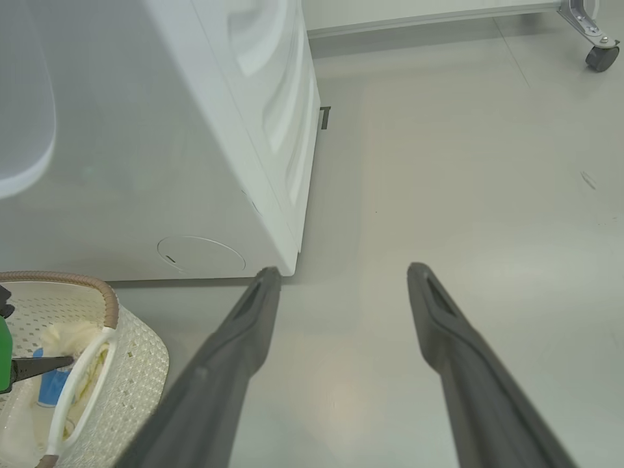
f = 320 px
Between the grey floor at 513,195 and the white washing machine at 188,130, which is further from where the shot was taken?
The farther one is the grey floor.
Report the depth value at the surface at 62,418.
Its depth is about 266 millimeters.
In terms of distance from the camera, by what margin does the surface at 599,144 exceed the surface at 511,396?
By about 426 millimeters.
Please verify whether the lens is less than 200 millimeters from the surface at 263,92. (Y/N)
N
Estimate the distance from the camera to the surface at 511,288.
Roughly 392 millimeters.
